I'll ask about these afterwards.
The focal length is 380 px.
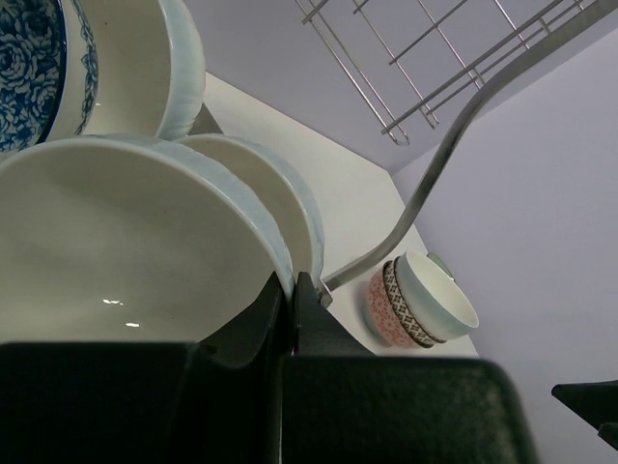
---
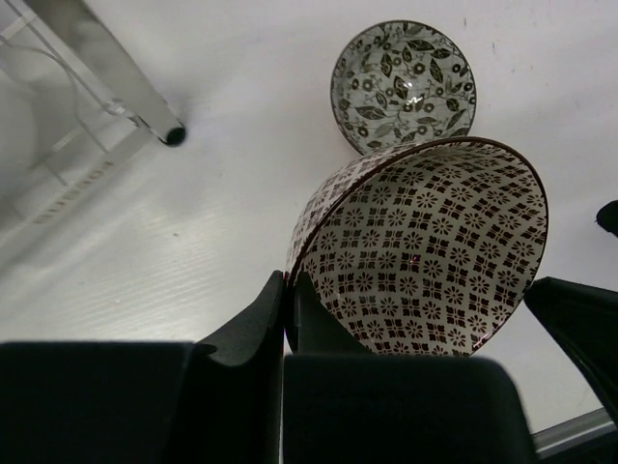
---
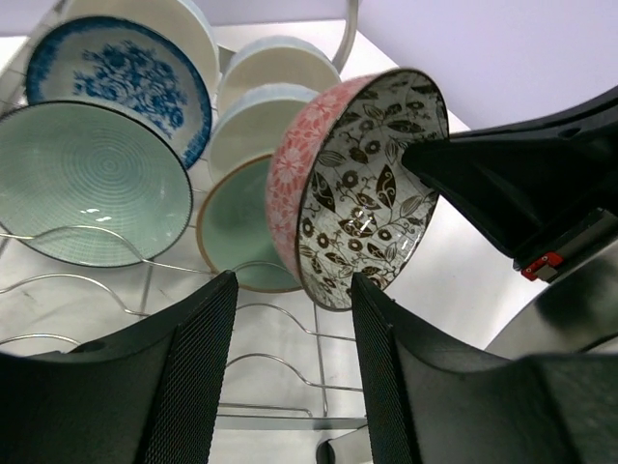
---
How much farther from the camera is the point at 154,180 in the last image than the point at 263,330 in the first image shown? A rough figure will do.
14 cm
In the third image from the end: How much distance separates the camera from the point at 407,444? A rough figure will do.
Approximately 3 cm
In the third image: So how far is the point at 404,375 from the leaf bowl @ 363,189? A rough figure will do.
Approximately 17 cm
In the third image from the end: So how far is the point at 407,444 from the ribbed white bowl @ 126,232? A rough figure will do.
Approximately 15 cm
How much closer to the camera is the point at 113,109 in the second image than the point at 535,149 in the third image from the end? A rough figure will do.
46 cm
